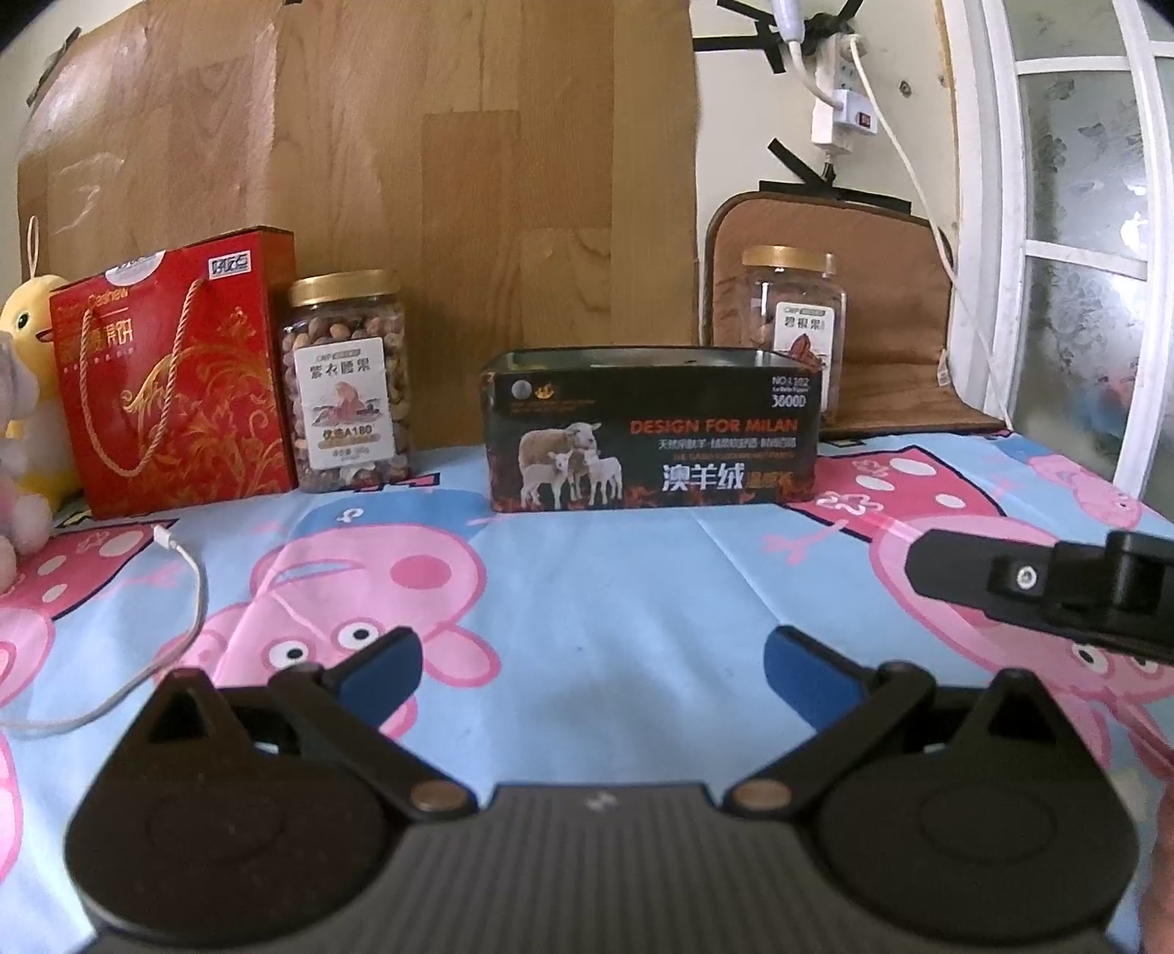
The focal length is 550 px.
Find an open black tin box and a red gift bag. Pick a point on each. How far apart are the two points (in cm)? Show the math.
Open black tin box: at (654, 434), depth ≈ 30.3 cm
Red gift bag: at (177, 371), depth ≈ 29.3 cm
Offset in the image plane ≈ 33.4 cm
Depth offset = 30.3 - 29.3 = 1.0 cm
Straight-line distance = √(offset in the image plane² + depth offset²) = √(33.4² + 1.0²) = 33.4 cm
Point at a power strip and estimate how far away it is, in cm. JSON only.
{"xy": [844, 111], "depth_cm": 40.1}
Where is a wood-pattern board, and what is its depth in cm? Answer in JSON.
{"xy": [353, 162], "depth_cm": 38.1}
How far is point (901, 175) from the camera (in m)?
0.510
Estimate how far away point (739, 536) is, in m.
0.286
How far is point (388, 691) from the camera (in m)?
0.112
